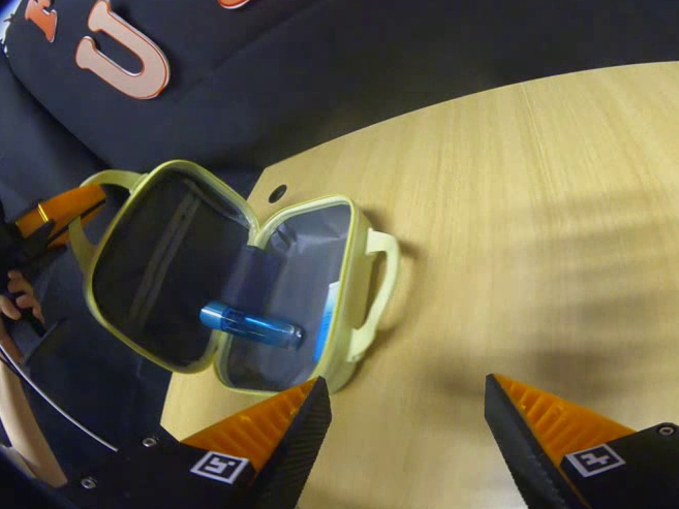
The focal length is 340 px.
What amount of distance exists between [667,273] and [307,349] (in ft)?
1.429

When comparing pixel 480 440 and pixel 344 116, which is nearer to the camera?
pixel 480 440

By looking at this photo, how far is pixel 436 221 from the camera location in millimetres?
424

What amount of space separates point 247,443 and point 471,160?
1.549 feet

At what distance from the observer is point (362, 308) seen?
37.2cm

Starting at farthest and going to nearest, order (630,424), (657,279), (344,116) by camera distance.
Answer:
(344,116)
(657,279)
(630,424)

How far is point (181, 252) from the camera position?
449mm

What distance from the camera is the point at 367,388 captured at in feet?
1.168

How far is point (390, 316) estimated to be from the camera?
39.0cm

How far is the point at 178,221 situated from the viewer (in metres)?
0.449

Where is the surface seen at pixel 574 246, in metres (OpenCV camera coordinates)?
(0.242, -0.008, 0.283)

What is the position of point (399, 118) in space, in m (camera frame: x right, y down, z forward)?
(0.115, -0.319, 0.623)

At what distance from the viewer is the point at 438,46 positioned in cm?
41.0

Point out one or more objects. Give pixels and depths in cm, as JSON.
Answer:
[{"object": "blue skin-care tube", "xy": [250, 325], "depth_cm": 43.9}, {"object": "handle", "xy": [391, 251], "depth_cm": 36.3}, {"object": "suitcase", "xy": [230, 274], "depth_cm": 50.7}]

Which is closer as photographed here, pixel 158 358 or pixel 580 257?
pixel 580 257

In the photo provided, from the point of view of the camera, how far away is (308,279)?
50.4 cm

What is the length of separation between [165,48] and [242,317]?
578 millimetres

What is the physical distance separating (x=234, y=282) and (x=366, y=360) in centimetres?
25.1
